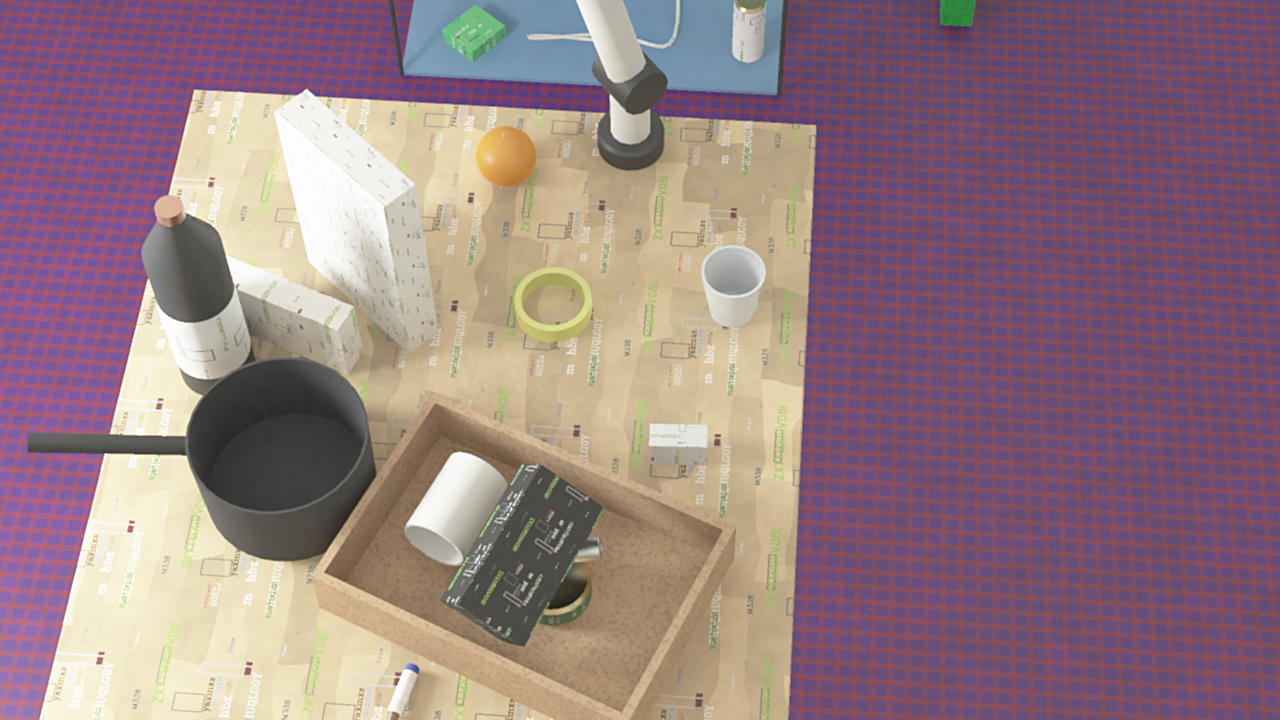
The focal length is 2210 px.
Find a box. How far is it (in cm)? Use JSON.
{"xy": [522, 554], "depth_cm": 231.0}
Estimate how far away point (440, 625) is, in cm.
240.6
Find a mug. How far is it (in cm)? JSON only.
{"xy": [455, 509], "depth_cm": 238.6}
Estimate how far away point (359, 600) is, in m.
2.346
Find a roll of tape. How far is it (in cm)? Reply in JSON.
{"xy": [549, 279], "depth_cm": 264.6}
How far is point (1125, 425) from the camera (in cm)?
340.2
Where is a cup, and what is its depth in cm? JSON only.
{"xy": [732, 284], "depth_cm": 263.4}
